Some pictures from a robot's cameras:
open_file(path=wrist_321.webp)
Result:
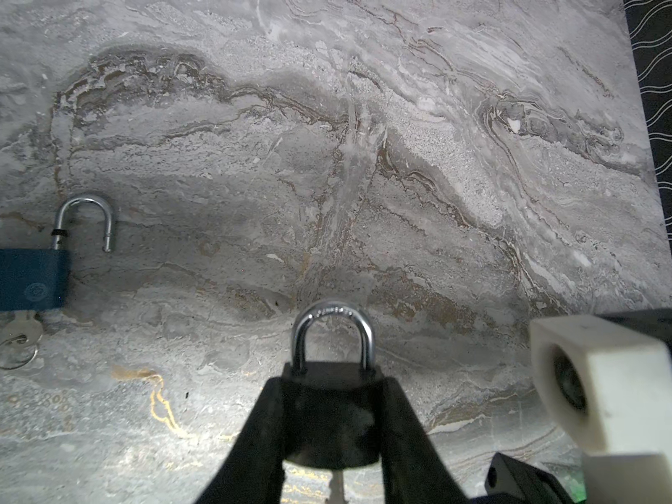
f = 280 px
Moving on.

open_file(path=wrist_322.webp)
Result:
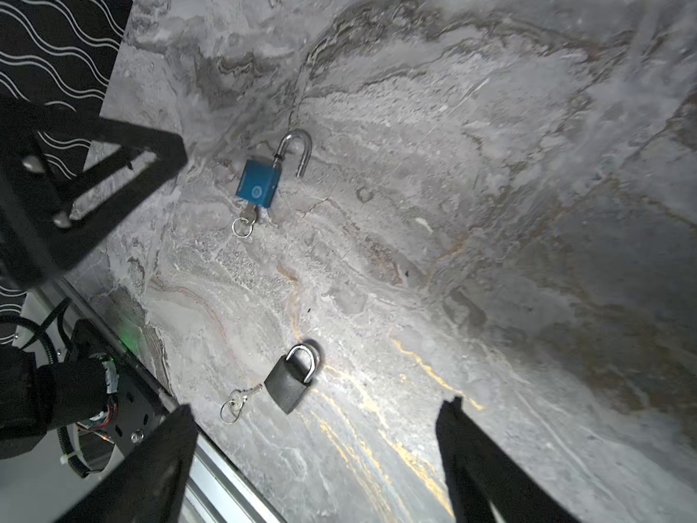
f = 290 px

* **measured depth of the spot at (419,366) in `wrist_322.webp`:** 21 cm.
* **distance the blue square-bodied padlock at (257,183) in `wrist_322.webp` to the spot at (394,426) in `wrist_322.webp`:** 21 cm.
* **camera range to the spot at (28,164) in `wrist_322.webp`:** 9 cm.
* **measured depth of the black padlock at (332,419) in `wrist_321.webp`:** 8 cm.
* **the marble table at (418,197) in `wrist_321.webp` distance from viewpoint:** 29 cm.
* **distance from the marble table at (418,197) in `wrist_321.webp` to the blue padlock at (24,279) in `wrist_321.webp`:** 30 cm.
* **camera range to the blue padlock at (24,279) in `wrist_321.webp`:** 17 cm.
